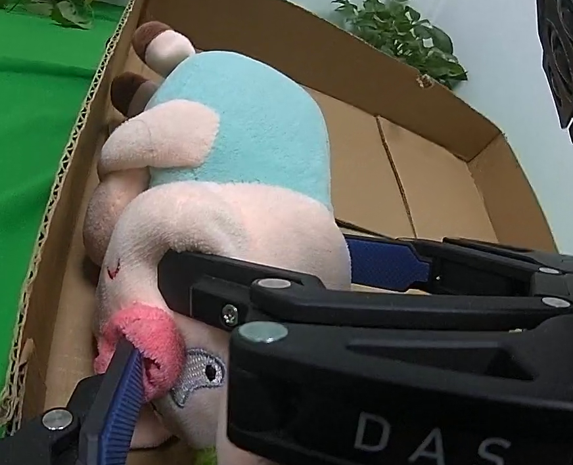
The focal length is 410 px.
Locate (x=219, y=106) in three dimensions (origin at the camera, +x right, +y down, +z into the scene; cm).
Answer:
(-2.2, -4.4, 13.2)

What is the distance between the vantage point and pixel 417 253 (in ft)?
0.469

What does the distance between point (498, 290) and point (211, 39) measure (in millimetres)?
302

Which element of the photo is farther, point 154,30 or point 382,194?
point 382,194

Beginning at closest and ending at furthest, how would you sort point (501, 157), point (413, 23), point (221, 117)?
point (221, 117) → point (501, 157) → point (413, 23)

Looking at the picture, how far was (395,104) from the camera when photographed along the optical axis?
40.4cm

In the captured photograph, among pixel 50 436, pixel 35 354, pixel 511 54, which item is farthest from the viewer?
pixel 511 54

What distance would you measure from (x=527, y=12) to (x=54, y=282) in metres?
1.191

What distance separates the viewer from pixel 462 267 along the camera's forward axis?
13.2cm

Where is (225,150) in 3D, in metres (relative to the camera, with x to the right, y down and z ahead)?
(-0.019, -0.027, 0.128)

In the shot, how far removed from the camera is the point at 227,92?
136 mm

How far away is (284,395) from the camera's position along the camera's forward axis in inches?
2.44

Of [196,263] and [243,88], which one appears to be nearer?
[196,263]

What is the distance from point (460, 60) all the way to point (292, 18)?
0.953 metres

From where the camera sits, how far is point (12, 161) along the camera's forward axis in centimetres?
25.4

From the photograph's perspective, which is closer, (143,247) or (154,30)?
(143,247)

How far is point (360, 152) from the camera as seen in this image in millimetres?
352

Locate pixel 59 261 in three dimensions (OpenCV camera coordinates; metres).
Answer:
(-0.079, 0.011, 0.125)

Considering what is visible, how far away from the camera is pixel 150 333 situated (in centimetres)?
9.9

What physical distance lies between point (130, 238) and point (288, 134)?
0.220 ft

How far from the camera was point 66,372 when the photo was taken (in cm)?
11.8

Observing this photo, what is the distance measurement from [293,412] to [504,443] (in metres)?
0.035

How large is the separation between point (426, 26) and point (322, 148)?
1.090 metres
